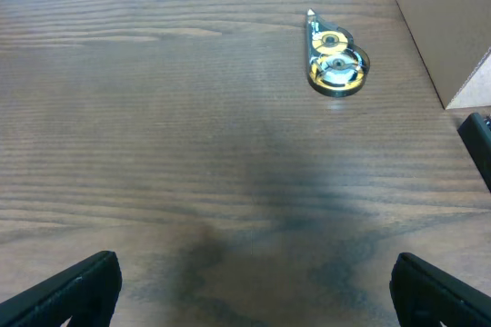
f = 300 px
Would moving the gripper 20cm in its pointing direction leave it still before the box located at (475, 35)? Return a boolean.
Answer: False
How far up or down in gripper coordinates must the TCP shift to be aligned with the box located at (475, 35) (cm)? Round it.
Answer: Up 6cm
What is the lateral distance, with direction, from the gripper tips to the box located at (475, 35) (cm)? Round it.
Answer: Right 14cm
